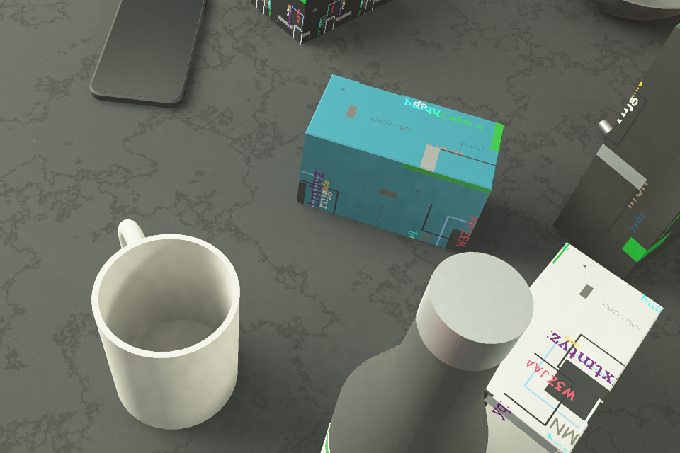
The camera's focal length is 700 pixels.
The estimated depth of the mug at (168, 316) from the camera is 16.8in.
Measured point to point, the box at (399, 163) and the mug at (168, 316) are 6.7in apart.
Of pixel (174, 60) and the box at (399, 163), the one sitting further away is pixel (174, 60).
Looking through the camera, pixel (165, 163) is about 20.1in away.
